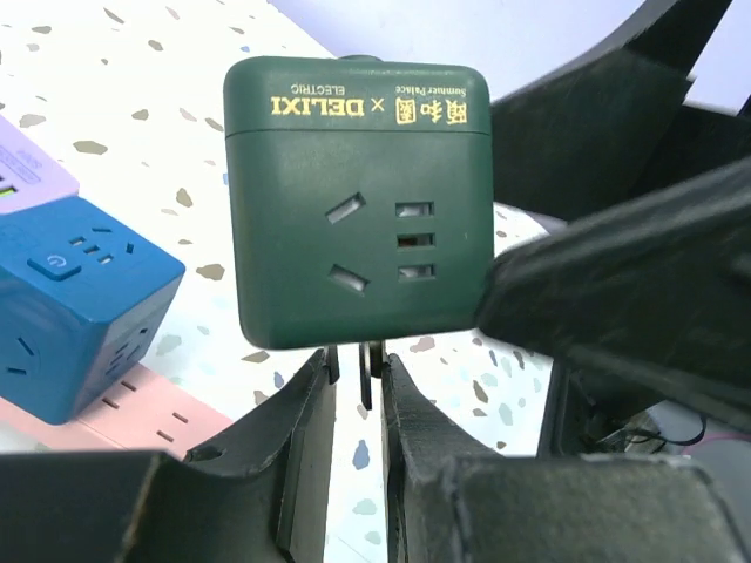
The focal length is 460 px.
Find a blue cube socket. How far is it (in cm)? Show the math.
Position in the image: (87, 287)
Edges: (7, 399), (111, 217)
Size in the image = sqrt((111 - 7)^2 + (399 - 217)^2) = 210 px
Physical size ≈ 8.2 cm
Distance = focal length * physical size / size in the image = 460 * 8.2 / 210 = 18.0 cm
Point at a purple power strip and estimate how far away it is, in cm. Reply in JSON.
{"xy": [32, 181], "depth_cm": 24.9}
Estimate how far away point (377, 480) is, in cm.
28.0
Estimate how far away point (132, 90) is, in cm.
38.1
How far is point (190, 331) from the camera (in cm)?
27.7
